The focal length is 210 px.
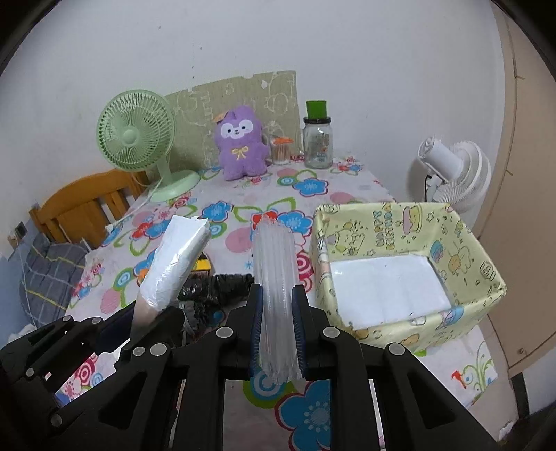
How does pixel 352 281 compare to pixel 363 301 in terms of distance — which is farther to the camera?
pixel 352 281

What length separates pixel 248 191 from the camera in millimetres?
503

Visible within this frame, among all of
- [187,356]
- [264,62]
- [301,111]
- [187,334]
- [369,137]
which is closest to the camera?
[187,356]

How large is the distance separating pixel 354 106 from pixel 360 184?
316 mm

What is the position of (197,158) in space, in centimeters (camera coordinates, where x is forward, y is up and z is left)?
(65.8, 26.8, 26.7)

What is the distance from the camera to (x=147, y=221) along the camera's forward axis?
46.7 centimetres

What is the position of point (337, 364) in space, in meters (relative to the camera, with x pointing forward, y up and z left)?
(0.062, -0.044, -0.021)

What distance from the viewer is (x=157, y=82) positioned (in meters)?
0.463

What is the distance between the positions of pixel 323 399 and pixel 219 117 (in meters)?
0.676

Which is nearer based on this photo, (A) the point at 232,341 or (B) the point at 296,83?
(A) the point at 232,341

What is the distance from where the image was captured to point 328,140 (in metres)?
0.513

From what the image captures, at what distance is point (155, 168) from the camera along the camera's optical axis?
0.660 m

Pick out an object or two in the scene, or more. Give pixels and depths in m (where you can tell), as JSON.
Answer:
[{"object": "white fan", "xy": [455, 170]}, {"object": "clear air-cushion pack", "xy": [276, 271]}, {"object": "yellow patterned box", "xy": [410, 222], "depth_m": 0.240}]

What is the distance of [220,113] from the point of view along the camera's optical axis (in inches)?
22.35

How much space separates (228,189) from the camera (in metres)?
0.526

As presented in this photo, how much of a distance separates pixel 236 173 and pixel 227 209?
0.150 meters

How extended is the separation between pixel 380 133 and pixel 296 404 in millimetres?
783

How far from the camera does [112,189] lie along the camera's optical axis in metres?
0.638
